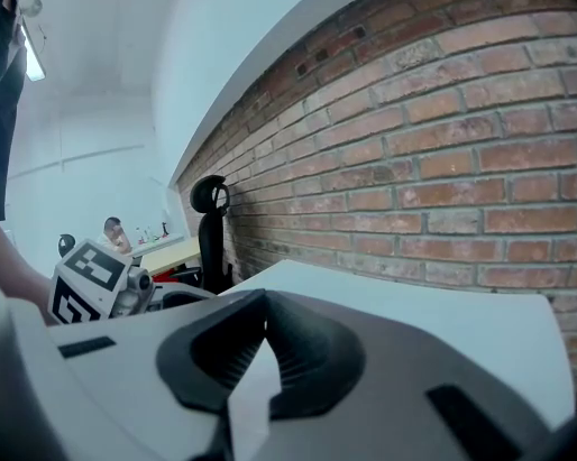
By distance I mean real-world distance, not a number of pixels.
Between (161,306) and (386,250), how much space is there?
45.6 cm

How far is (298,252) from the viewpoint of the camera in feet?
2.07

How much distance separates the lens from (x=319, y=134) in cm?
41.1

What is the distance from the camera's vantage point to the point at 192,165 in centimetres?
122.3

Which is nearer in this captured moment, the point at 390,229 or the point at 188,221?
the point at 390,229

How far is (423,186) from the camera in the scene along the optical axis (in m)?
0.29

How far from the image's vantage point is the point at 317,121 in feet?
1.31

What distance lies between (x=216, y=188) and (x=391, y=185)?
0.70m

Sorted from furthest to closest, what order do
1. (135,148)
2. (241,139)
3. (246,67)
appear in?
1. (135,148)
2. (241,139)
3. (246,67)

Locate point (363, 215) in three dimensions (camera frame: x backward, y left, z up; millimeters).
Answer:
(-411, -188, 34)

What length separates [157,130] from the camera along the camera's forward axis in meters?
1.44

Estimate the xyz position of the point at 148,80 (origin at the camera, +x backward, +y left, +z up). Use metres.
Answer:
(-1.283, 1.822, 1.934)

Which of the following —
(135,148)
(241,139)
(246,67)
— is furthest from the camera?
(135,148)

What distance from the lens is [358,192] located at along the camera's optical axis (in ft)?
1.31

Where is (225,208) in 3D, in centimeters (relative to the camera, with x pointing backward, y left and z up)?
(-76.0, 29.8, 10.3)

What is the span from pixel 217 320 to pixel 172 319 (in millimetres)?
21

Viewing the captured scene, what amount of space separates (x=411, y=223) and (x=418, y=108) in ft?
0.78

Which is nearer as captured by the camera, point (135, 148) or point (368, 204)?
point (368, 204)

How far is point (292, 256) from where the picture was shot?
2.160 feet

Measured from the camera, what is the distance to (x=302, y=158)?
1.575ft

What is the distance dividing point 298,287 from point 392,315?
0.26 metres

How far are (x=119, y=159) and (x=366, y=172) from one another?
8.143 feet

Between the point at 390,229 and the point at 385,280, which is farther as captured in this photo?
the point at 385,280
